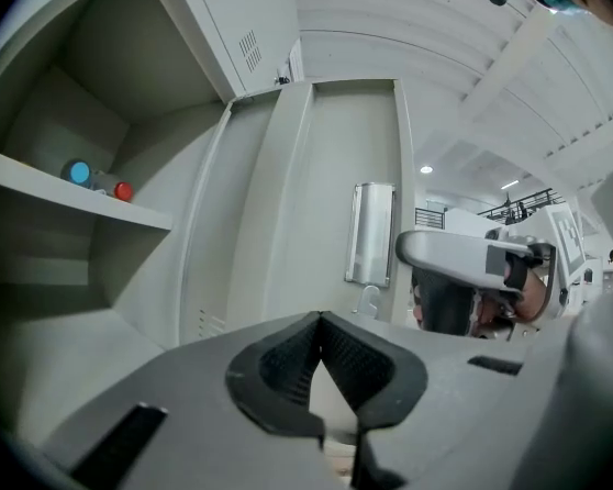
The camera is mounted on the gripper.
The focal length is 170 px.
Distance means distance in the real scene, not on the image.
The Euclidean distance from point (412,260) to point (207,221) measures 0.237 metres.
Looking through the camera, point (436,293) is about 0.111 metres away.
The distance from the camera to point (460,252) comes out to 0.081 metres.
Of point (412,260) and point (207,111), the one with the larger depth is point (207,111).
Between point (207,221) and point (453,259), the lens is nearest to point (453,259).
